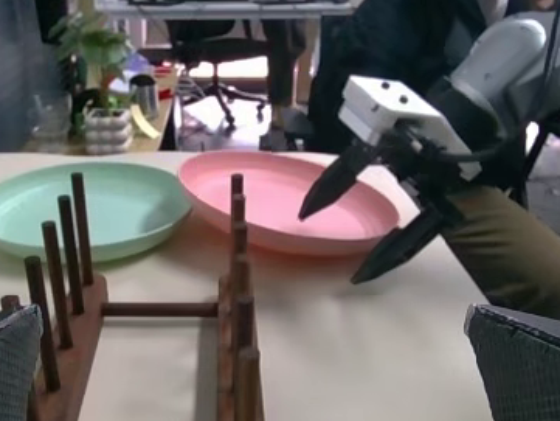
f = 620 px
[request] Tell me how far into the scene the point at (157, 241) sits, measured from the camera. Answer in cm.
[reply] 48.4 centimeters.
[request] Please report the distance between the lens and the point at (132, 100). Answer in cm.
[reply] 123.8 centimeters.
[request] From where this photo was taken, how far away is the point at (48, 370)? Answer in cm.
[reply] 29.3 centimeters.
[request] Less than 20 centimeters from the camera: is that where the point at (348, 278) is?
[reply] Nope.
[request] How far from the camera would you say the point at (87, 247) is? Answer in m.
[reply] 0.372 meters.
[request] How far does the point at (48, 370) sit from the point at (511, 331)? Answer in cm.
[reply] 25.8 centimeters.
